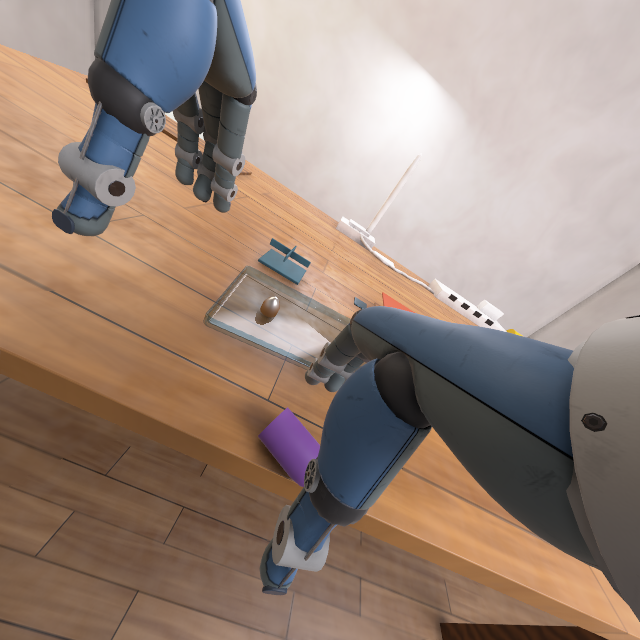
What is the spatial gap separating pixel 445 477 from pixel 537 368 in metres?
0.409

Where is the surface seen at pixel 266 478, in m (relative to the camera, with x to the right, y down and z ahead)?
(-0.060, 0.179, 0.257)

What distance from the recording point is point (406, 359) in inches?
4.39

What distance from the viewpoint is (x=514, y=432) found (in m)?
0.063

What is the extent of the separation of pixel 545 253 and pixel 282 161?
2469 mm

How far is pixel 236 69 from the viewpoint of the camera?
0.189 m

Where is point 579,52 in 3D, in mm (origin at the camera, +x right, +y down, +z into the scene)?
(1622, -1672, 1424)

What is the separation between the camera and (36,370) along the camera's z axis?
21.4 centimetres

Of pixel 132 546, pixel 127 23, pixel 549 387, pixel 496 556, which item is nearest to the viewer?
pixel 549 387

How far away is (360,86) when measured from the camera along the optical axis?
5.457 ft

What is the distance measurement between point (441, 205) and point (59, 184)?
2.303m

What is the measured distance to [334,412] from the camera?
0.404 ft

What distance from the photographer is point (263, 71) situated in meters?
1.705

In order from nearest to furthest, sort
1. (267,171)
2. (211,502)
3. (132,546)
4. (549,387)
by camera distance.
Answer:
1. (549,387)
2. (132,546)
3. (211,502)
4. (267,171)

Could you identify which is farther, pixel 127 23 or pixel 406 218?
pixel 406 218

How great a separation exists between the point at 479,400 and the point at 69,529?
1039mm

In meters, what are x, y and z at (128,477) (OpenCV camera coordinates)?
(-0.611, 0.502, 0.727)

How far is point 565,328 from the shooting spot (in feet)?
7.209

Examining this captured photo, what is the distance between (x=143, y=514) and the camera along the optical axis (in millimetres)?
689

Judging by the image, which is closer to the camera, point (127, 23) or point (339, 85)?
point (127, 23)

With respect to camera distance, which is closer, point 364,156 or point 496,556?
point 496,556

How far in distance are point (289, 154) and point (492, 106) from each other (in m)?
1.521

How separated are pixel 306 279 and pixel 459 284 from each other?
2235 mm
